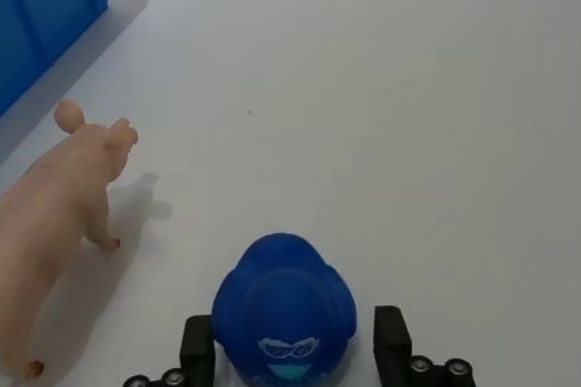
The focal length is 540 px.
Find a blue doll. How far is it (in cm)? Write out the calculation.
Position in the image: (288, 303)
Edges: (235, 365), (332, 268)
Size in the image = √((332 - 235)² + (365 - 268)²) = 137 px
True size ≈ 4.2 cm
Depth = focal length × true size / size in the image = 540 × 4.2 / 137 = 16.6 cm
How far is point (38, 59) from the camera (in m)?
0.262
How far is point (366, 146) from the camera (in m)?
0.245
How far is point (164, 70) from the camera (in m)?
0.274
